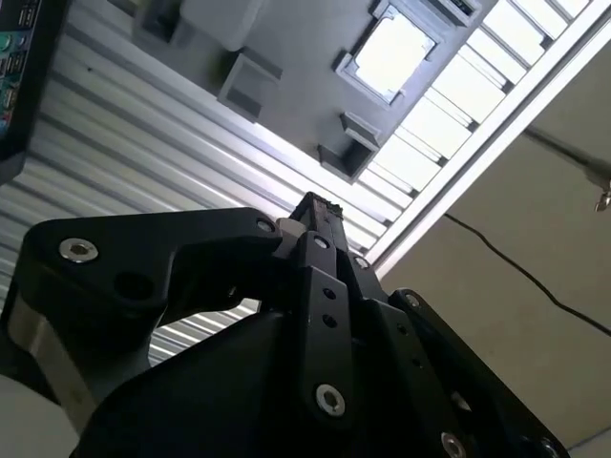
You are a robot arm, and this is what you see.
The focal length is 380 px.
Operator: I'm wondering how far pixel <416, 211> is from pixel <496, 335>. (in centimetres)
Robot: 154.6 cm
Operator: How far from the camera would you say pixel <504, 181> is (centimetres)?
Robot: 125.9 cm
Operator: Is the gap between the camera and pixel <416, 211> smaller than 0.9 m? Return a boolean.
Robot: true
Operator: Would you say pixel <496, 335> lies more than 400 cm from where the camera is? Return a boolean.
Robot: false
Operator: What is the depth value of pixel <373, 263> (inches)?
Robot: 16.3 in
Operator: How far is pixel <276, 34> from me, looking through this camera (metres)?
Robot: 0.287 m
